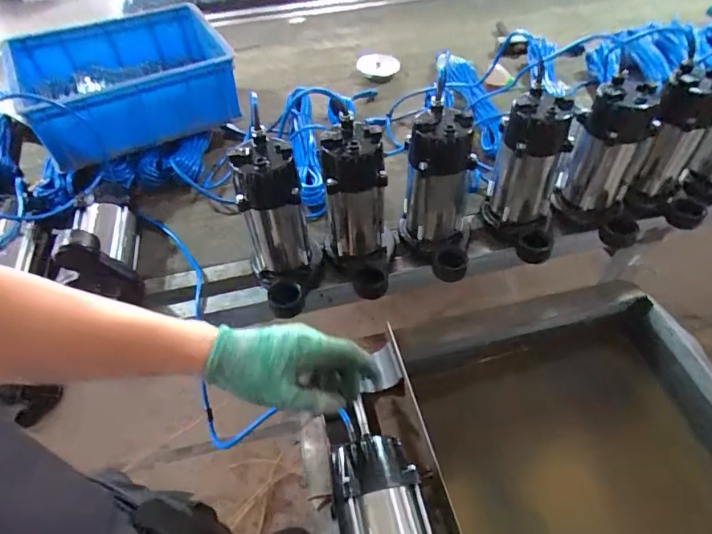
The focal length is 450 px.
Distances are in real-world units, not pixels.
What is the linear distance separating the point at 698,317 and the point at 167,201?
1.751 metres

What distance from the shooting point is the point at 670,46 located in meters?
1.138

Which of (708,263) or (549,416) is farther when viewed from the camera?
(708,263)

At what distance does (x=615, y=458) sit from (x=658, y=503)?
0.248 feet

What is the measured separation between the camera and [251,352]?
420 mm

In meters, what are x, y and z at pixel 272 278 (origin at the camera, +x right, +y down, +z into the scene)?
(-0.138, 0.019, 0.755)

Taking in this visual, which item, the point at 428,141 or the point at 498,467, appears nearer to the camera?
the point at 428,141

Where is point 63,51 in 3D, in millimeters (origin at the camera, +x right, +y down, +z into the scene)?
(-673, -497, 1045)

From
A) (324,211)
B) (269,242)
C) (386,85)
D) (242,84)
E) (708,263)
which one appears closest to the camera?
(269,242)

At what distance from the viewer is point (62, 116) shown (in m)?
0.844

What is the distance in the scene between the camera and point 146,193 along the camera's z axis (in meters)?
0.960

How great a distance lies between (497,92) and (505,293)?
17.83 inches

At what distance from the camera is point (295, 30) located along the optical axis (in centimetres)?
140.6

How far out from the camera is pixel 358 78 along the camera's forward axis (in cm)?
124.0

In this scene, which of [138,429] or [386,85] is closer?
[386,85]

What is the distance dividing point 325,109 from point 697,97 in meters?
0.661

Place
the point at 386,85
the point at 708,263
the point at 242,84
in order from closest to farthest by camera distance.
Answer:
the point at 386,85, the point at 242,84, the point at 708,263

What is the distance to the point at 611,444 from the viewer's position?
0.701m

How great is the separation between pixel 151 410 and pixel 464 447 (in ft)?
3.510

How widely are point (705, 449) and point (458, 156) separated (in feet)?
1.817

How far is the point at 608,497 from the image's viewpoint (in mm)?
679

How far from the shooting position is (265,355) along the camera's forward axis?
1.373 feet

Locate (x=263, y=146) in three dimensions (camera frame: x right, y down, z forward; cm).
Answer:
(-13.0, -17.0, 64.2)
